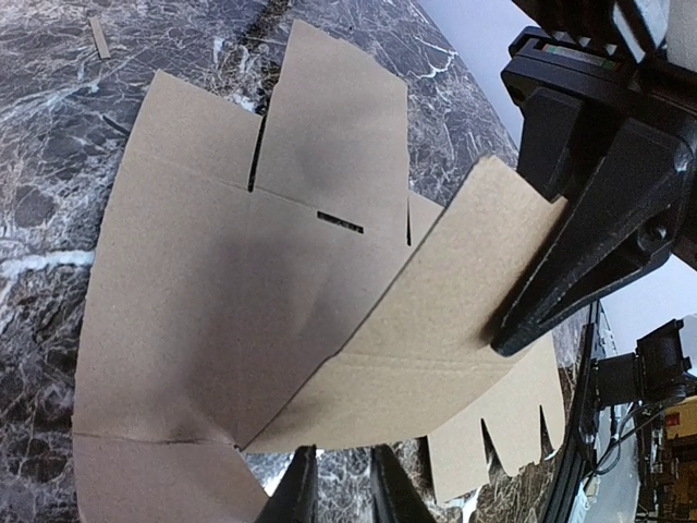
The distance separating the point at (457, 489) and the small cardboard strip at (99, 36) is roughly 0.306 metres.
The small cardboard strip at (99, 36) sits 0.128 metres from the camera.
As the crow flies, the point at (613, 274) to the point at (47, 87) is 0.224 metres.
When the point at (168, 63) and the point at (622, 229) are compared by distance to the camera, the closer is the point at (622, 229).
